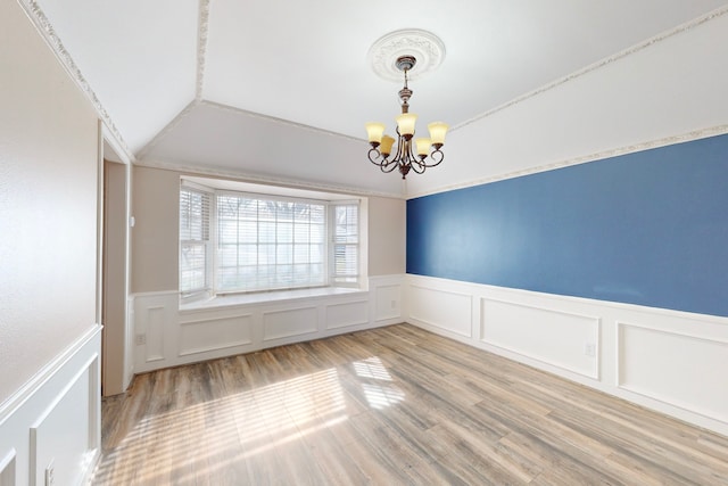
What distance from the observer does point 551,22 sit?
1725 mm

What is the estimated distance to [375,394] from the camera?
258 cm

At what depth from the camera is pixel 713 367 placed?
212 cm

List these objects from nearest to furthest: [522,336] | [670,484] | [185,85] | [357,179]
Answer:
1. [670,484]
2. [185,85]
3. [522,336]
4. [357,179]

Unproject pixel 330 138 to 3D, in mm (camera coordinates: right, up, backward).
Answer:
(-404, 1259, -3430)

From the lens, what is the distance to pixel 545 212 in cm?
310

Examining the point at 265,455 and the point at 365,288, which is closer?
the point at 265,455

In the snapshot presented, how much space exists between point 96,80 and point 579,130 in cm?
356

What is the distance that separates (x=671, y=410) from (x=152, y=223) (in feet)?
16.1

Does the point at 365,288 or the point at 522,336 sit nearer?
the point at 522,336

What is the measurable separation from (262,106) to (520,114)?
8.12ft

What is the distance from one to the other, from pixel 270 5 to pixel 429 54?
1062mm

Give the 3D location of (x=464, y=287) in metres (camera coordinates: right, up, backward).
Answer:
(1.39, -0.61, -3.93)

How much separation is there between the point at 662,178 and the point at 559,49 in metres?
1.42

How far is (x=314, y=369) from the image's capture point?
3062 millimetres

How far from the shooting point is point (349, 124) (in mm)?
3164

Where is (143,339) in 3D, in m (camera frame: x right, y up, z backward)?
(-2.23, -0.98, -2.89)

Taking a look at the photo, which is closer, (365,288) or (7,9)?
(7,9)

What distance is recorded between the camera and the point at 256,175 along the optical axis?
3.46m

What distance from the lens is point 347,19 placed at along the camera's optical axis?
5.70 feet

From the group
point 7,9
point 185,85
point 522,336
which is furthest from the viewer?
point 522,336

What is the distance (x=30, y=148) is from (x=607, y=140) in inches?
148

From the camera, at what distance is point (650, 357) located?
2.41m
